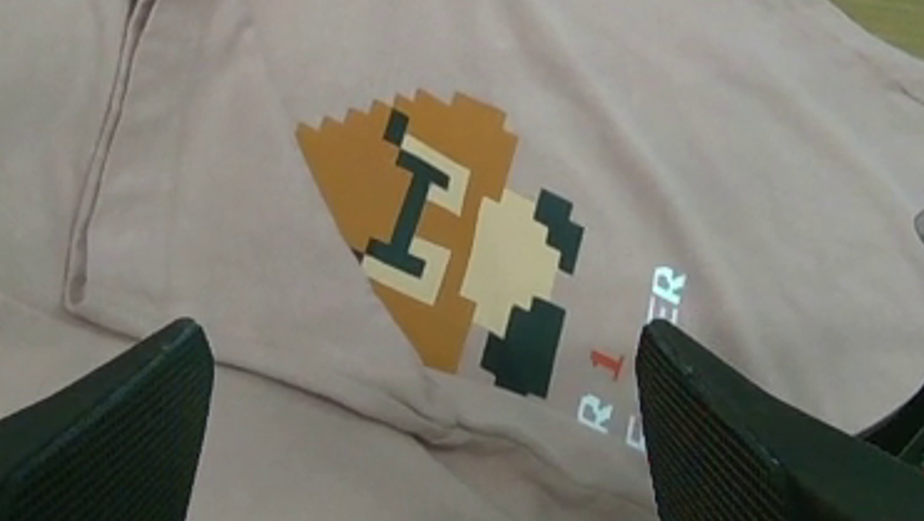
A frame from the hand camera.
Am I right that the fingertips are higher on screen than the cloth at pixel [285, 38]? no
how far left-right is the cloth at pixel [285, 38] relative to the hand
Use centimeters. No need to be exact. 5 cm left
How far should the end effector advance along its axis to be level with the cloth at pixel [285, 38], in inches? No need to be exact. 7 in
